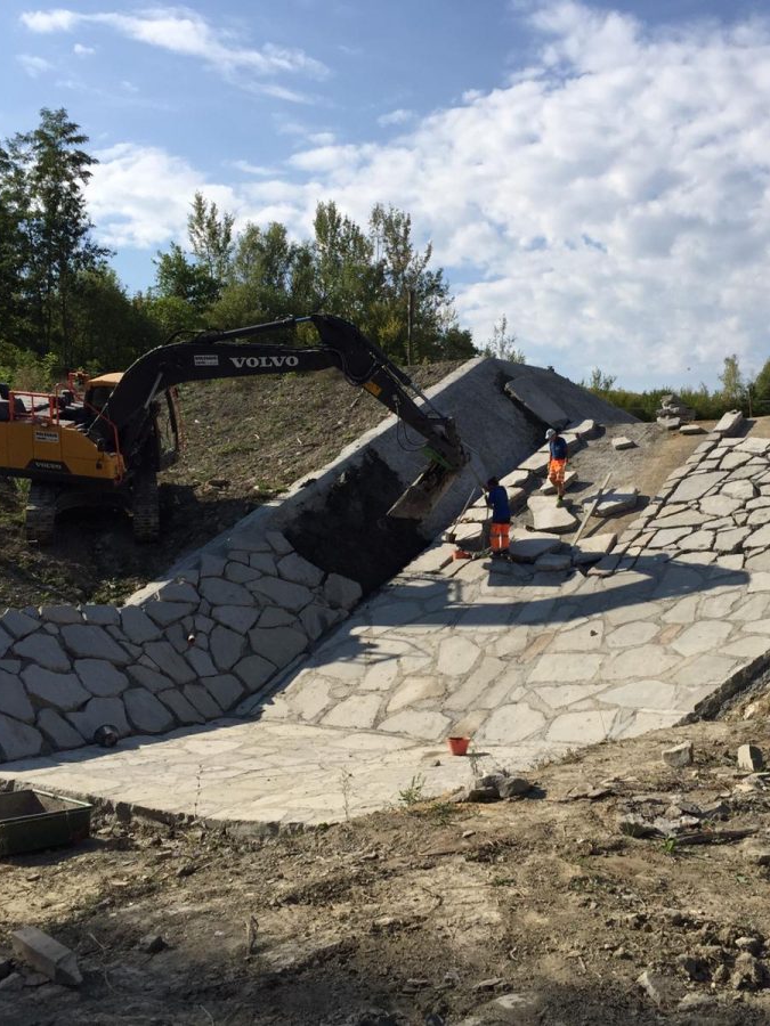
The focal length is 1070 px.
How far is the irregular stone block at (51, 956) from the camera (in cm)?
386.9
